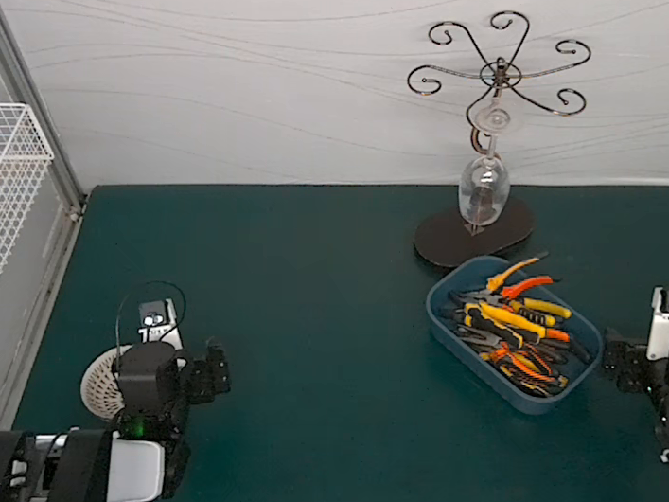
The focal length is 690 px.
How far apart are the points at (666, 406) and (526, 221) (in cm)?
48.6
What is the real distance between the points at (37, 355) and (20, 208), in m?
0.35
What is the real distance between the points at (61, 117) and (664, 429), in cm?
101.6
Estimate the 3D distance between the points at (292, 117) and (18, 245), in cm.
50.9
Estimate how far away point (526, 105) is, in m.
0.91
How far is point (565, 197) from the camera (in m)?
1.24
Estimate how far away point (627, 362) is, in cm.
88.2
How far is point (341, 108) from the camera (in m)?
1.14
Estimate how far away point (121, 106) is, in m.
1.13
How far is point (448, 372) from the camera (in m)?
1.02
